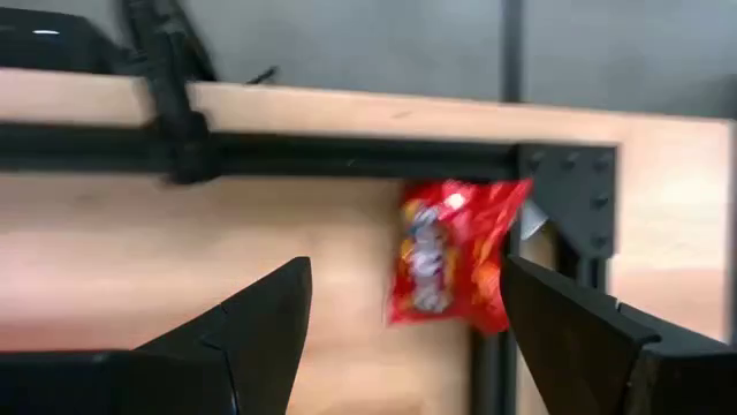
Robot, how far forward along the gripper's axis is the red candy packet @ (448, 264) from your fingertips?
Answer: 6.3 centimetres
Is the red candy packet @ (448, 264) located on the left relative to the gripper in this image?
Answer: No
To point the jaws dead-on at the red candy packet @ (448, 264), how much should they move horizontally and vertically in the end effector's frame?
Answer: Right 2.4 centimetres; down 3.3 centimetres
